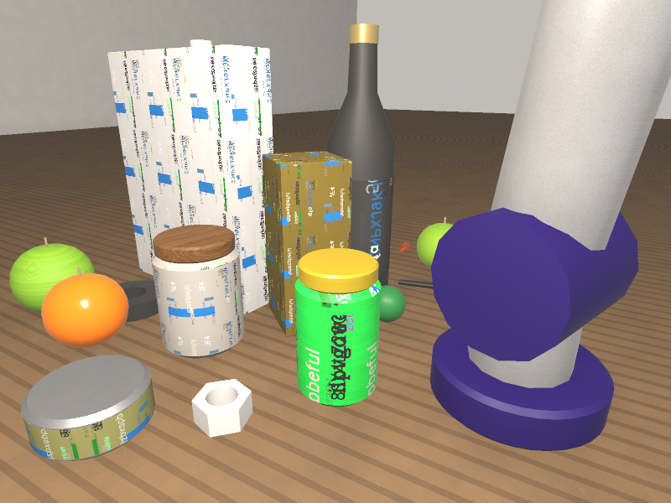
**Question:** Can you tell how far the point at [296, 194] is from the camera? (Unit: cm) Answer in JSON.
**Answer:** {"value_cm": 42.1}

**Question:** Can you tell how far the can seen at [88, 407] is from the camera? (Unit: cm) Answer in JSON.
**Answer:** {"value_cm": 31.1}

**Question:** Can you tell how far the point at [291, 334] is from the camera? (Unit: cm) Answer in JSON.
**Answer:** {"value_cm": 46.8}

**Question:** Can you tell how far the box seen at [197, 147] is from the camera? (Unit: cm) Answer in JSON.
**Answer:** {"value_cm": 48.2}

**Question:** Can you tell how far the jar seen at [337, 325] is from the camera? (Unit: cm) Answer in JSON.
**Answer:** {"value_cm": 33.4}

